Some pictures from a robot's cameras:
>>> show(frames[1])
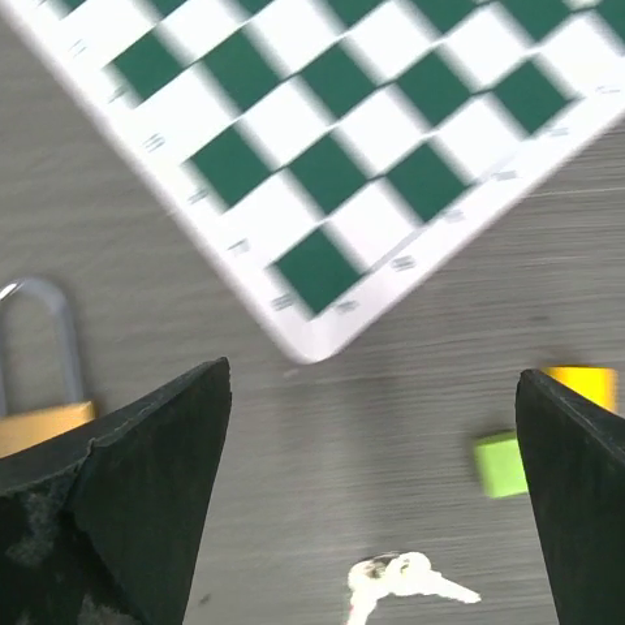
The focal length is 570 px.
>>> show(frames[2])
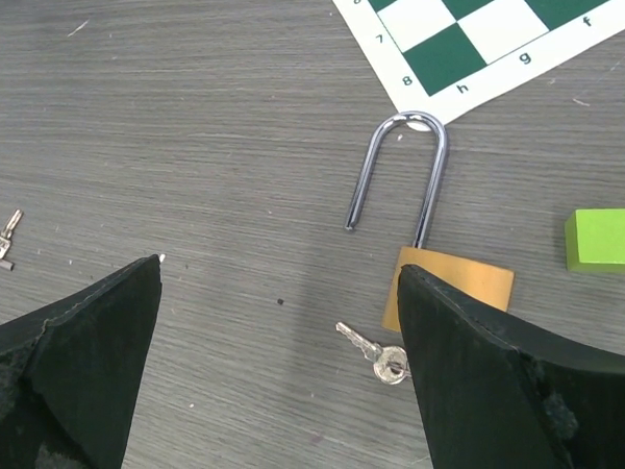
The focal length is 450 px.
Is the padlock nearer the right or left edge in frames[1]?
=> left
